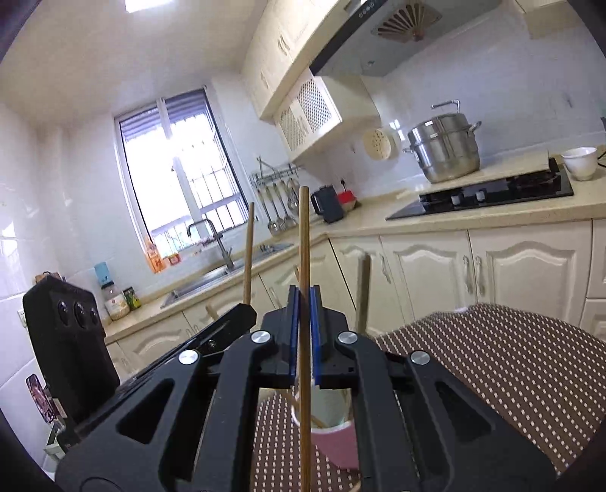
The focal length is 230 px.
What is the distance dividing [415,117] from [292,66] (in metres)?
0.77

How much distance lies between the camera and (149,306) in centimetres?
113.9

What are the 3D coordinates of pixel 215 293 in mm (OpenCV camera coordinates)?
(-417, 285, 1019)

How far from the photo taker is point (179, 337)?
0.92 metres

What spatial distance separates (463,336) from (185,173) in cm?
184.6

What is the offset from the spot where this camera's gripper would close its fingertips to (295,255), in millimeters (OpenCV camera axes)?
(-49, 78, 1078)

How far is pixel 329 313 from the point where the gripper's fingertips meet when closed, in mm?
30

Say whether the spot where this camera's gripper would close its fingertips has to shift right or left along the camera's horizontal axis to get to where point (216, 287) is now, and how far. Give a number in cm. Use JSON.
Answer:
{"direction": "left", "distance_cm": 41.4}

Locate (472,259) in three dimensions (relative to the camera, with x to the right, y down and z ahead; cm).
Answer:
(50.6, 7.9, 57.2)

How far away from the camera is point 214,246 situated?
61.85 inches

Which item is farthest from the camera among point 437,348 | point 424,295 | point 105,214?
point 105,214

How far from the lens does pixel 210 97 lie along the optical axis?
1.64 m

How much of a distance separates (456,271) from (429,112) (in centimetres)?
86.1

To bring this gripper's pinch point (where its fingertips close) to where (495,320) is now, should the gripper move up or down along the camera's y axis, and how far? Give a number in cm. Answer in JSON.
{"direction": "down", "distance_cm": 10.6}

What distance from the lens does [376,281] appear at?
1063 mm

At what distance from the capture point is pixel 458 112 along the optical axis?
709 mm

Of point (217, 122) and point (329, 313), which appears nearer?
point (329, 313)

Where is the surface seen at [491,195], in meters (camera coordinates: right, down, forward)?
(0.601, -0.121, 0.570)

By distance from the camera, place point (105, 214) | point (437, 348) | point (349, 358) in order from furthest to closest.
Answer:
point (105, 214), point (437, 348), point (349, 358)

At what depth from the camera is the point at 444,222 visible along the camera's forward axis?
62.0 cm

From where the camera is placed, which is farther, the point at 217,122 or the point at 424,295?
the point at 217,122

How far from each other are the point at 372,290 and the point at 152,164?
70.59 inches

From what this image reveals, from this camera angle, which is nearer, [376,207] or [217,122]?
[376,207]

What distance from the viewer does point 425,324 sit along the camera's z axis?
0.36m

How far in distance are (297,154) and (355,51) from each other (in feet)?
3.24

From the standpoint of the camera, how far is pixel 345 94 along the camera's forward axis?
1176 millimetres

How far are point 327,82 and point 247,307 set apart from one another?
4.429 feet
